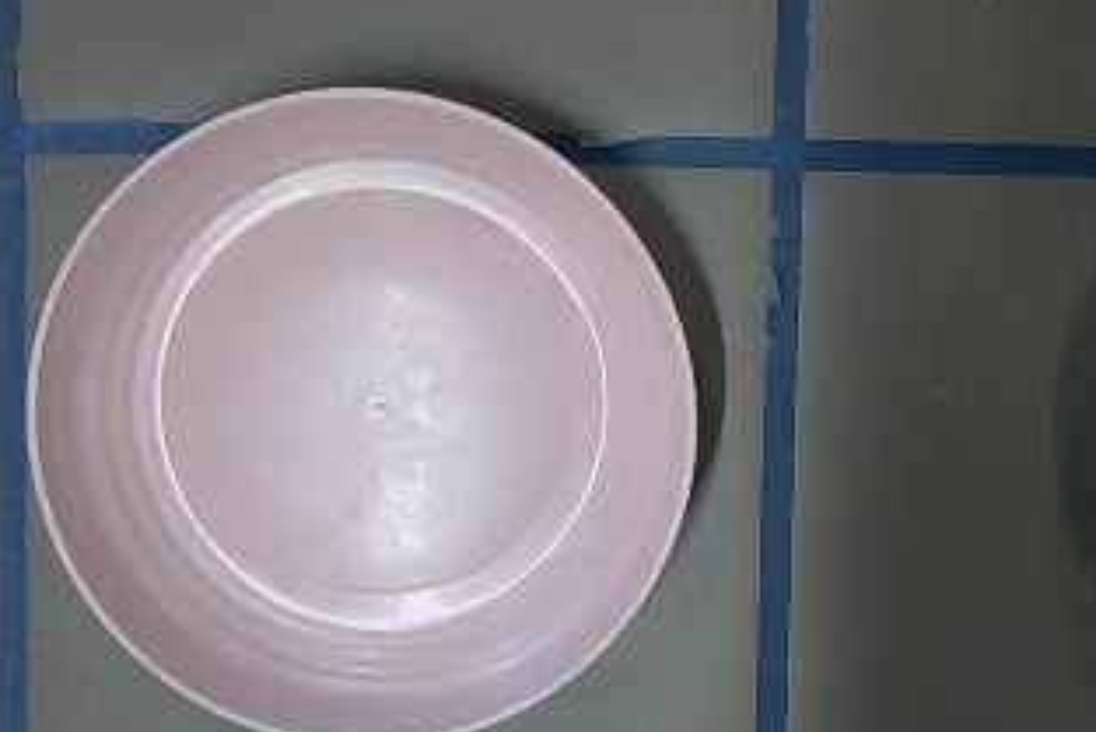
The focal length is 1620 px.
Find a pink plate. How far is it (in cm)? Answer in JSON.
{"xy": [362, 366], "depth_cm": 51.3}
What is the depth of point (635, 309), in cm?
50.6
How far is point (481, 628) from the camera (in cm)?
51.5
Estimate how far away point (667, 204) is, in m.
0.51
